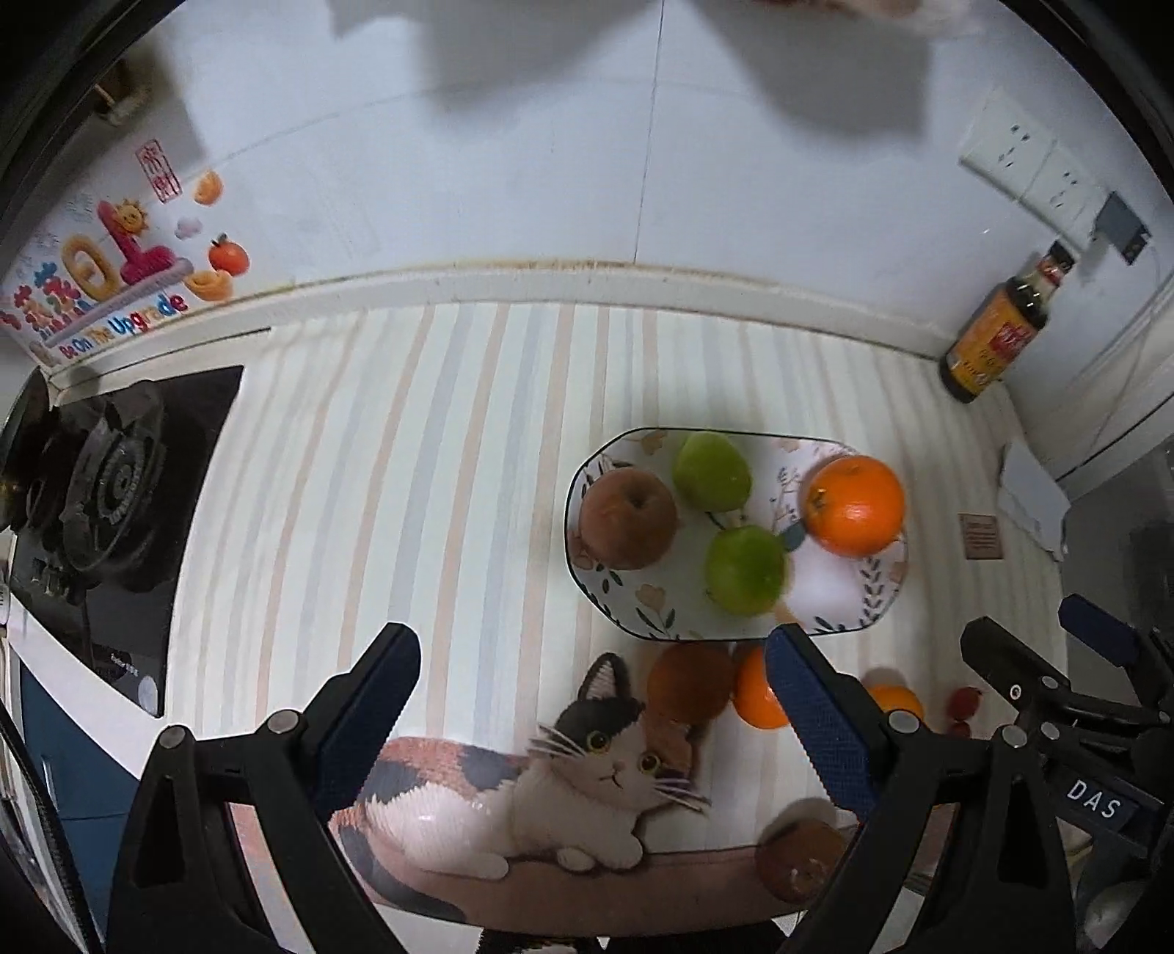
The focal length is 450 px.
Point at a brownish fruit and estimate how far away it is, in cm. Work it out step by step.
Position in the image: (629, 508)
Opposite edges: (628, 467), (628, 569)
Span in the image = 569 - 467 = 102 px
True span ≈ 6.3 cm
Distance from the camera = focal length * true span / span in the image = 450 * 6.3 / 102 = 27.8 cm
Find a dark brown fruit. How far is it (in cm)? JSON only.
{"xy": [817, 846], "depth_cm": 19.8}
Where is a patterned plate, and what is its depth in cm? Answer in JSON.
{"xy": [829, 594], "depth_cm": 30.3}
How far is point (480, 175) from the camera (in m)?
0.289
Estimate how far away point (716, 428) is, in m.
0.365
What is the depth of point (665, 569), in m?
0.312
